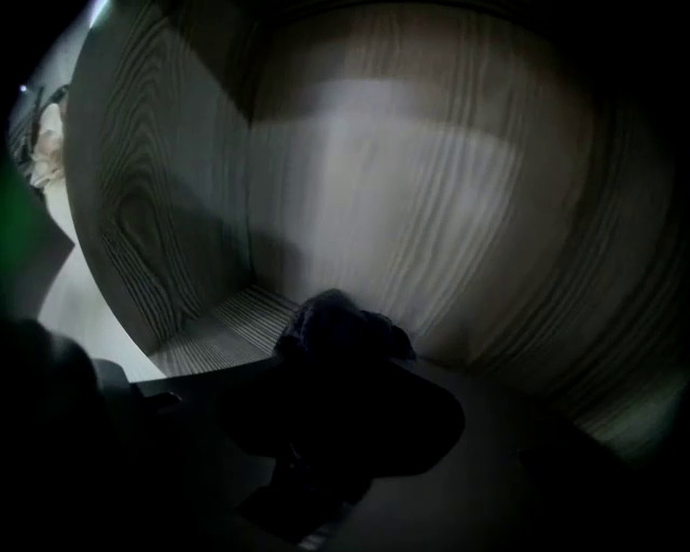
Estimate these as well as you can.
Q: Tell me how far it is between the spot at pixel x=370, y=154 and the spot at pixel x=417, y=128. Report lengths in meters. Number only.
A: 0.031
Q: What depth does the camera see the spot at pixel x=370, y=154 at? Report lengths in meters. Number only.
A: 0.084
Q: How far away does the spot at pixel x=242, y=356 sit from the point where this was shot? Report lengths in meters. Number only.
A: 0.109
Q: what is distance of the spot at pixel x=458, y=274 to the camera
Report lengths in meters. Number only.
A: 0.093
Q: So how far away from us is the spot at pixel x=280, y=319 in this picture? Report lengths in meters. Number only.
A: 0.147
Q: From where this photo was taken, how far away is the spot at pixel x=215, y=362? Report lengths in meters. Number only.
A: 0.097
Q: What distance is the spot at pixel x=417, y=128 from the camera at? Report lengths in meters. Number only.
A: 0.067
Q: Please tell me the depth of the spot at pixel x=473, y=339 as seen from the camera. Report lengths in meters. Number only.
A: 0.106
